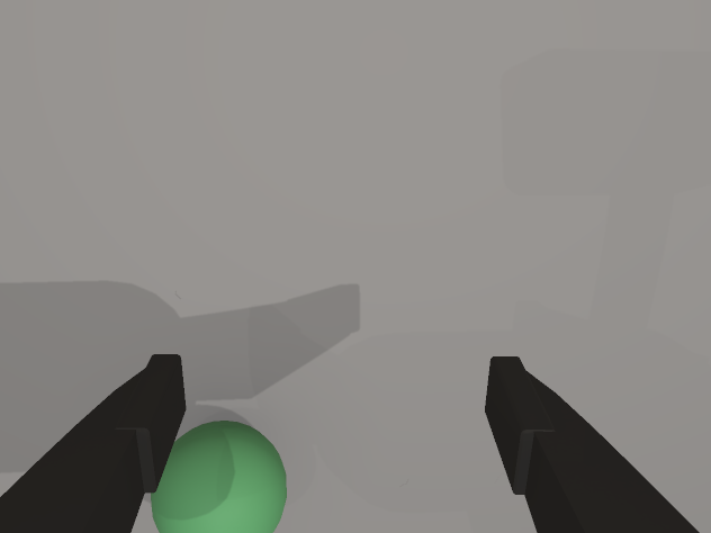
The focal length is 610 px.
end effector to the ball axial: 0.6 inches
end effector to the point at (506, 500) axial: 2.4 inches
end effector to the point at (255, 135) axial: 2.2 inches
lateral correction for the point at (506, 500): Right
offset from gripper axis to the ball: Left 1.3 inches, down 1.8 inches
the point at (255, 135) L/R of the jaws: Left
